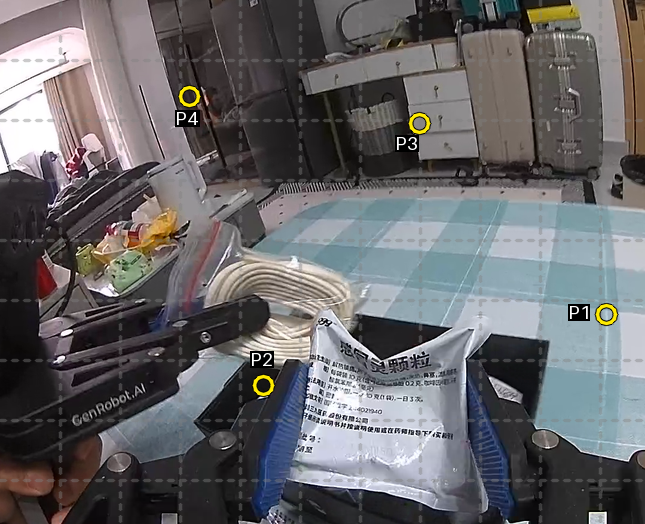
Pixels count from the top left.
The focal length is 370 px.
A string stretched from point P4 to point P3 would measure 2.03 meters.
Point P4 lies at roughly 2.77 meters from the camera.
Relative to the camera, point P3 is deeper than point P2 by 1.59 meters.
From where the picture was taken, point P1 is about 0.25 meters away.
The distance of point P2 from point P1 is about 0.29 meters.
